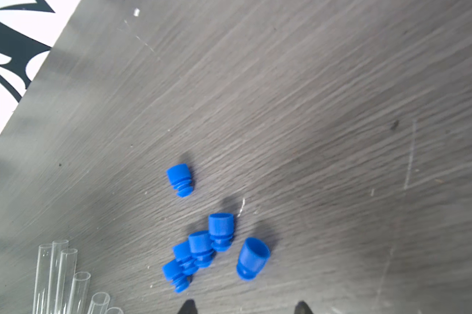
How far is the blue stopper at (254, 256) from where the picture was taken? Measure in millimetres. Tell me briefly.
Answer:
Measured from the camera, the blue stopper at (254, 256) is 134 millimetres away.
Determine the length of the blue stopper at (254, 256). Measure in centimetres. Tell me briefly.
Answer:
In real life, the blue stopper at (254, 256) is about 2.3 centimetres long.
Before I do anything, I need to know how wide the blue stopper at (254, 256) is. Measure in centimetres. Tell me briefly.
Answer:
Measured across, the blue stopper at (254, 256) comes to 1.5 centimetres.
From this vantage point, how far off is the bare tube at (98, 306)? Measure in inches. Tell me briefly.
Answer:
From where the picture was taken, the bare tube at (98, 306) is about 9.7 inches away.
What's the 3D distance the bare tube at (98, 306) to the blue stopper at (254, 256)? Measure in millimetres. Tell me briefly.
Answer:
The bare tube at (98, 306) and the blue stopper at (254, 256) are 208 millimetres apart.
